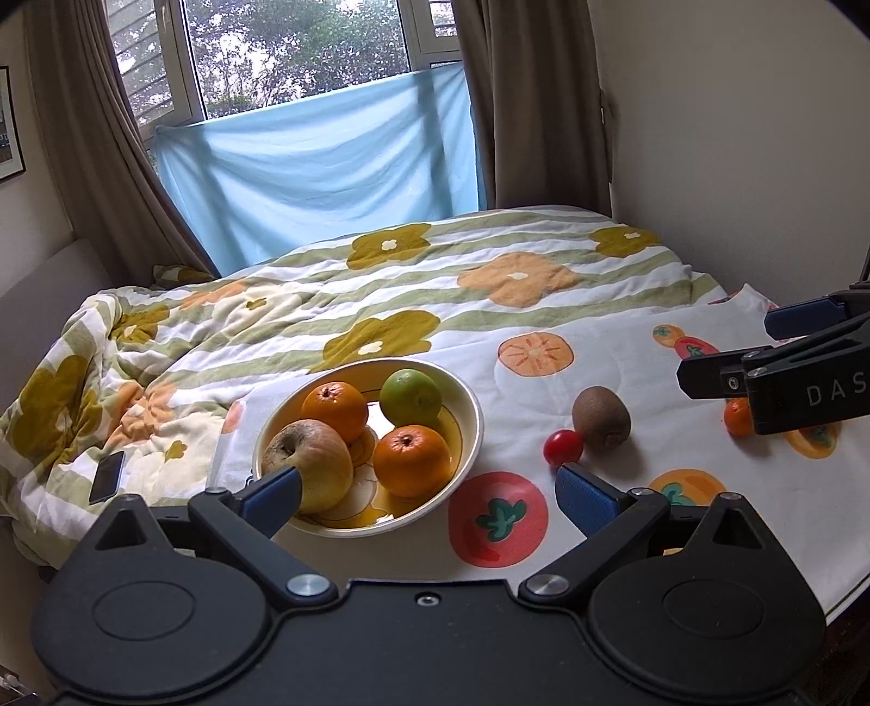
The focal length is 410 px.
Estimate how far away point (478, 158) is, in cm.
142.6
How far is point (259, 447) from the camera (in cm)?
33.3
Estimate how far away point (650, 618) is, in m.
0.048
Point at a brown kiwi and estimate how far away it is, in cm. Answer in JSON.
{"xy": [601, 417], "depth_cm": 30.6}
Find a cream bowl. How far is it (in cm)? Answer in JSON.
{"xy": [468, 401], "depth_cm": 34.3}
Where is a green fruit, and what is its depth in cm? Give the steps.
Pixel: (411, 398)
Edges: (379, 396), (441, 398)
Size in pixels = √((441 − 379)² + (398 − 396)²) = 62 px
Actual size ≈ 5.3 cm
Depth = focal length × actual size ÷ size in pixels = 410 × 5.3 ÷ 62 = 35.0 cm
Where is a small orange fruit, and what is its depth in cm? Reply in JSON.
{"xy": [737, 417], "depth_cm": 28.4}
